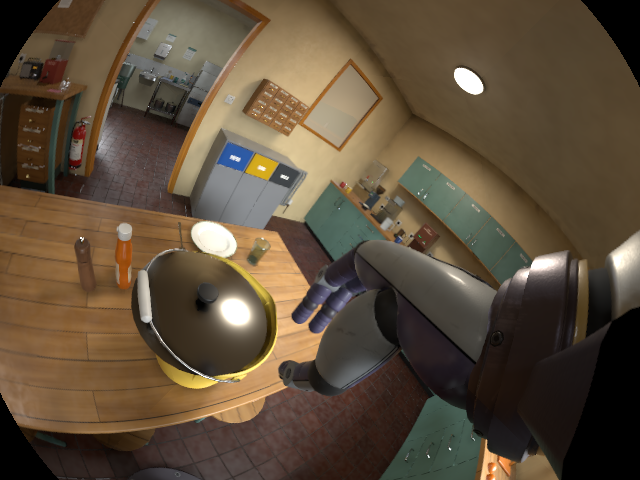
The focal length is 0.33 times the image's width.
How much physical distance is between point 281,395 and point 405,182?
2868 mm

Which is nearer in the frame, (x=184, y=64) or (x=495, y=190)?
(x=495, y=190)

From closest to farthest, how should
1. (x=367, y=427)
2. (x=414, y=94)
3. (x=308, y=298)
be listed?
(x=308, y=298) < (x=367, y=427) < (x=414, y=94)

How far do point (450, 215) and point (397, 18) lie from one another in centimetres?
228.6

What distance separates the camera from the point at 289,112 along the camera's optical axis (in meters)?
1.902

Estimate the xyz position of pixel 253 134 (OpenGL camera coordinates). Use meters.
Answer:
(-0.734, 1.164, -2.085)

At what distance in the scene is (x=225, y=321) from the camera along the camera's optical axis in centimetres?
32.4

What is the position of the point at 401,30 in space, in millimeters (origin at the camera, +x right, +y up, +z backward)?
(746, 1918, -1176)

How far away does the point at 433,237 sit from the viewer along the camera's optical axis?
2.389 meters

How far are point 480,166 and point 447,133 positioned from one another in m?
0.756

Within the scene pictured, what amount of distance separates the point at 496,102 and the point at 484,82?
23.2cm

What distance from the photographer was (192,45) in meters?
2.561

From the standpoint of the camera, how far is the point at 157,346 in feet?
0.717

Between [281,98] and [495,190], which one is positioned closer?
[281,98]

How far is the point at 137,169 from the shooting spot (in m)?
1.803

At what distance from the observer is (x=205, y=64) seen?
302.5cm

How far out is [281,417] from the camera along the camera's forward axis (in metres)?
1.031

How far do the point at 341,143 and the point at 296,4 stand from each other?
200.4cm

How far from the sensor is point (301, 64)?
1.709 m

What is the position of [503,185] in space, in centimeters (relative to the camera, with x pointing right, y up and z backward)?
(250.2, 74.3, -209.1)

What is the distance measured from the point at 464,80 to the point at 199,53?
490.3 centimetres

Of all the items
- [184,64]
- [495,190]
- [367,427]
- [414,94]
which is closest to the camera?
[367,427]
